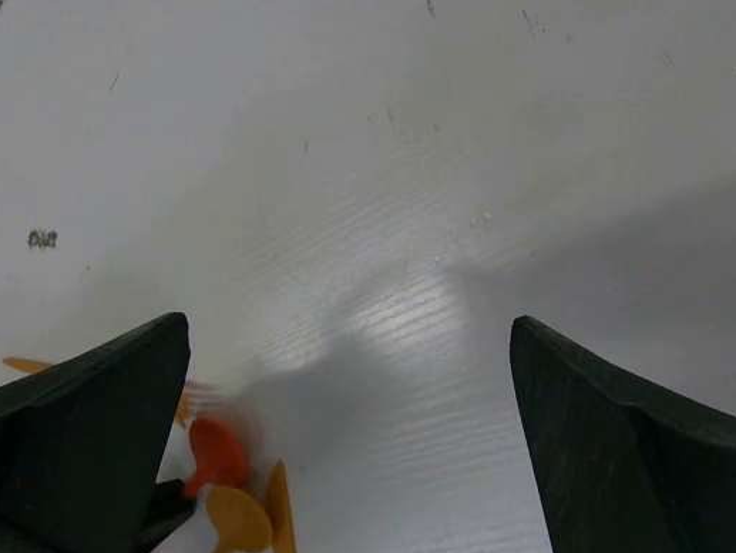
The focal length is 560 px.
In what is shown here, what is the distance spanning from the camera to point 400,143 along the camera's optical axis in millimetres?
253

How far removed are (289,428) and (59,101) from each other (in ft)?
0.828

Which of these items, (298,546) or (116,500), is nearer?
(116,500)

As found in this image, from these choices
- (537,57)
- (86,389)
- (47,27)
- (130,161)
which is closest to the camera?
(86,389)

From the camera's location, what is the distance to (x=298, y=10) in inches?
10.71

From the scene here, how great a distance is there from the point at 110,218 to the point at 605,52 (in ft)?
0.919

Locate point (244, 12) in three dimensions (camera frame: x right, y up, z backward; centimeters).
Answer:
(-6.5, 13.8, -28.6)

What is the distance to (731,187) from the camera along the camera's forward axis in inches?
7.86

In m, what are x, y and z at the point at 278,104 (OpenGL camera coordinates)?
(-0.045, 0.087, -0.279)

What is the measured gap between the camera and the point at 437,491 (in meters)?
0.253

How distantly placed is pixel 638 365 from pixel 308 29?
213mm

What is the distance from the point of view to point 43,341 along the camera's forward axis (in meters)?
0.365

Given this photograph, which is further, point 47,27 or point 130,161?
point 47,27

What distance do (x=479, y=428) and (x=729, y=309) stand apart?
0.354 ft

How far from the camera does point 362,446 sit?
0.269 m

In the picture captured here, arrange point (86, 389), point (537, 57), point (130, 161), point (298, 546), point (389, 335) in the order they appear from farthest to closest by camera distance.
point (130, 161)
point (298, 546)
point (389, 335)
point (537, 57)
point (86, 389)

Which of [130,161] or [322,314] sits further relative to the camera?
[130,161]

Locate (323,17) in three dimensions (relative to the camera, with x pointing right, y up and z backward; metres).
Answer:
(-0.021, 0.126, -0.266)

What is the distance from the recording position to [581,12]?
217 millimetres

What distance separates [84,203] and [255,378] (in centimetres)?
16.1

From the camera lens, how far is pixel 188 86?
0.303 meters

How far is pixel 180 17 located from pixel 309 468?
25.2cm

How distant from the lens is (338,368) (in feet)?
0.893
